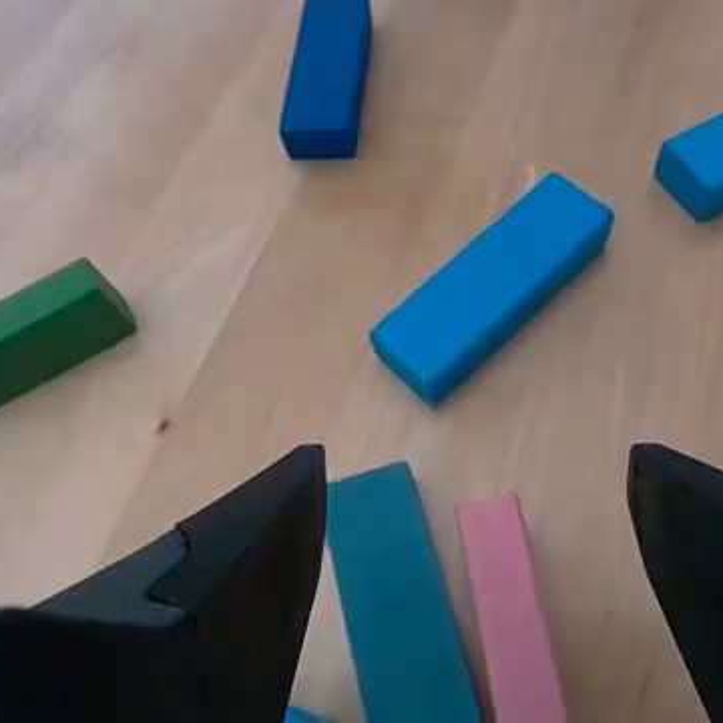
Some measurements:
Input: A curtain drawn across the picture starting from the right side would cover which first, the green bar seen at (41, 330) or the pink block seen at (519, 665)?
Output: The pink block
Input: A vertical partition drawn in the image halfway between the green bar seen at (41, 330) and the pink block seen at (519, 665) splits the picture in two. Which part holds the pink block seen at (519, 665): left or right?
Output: Right
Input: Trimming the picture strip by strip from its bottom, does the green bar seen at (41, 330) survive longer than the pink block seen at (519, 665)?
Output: Yes
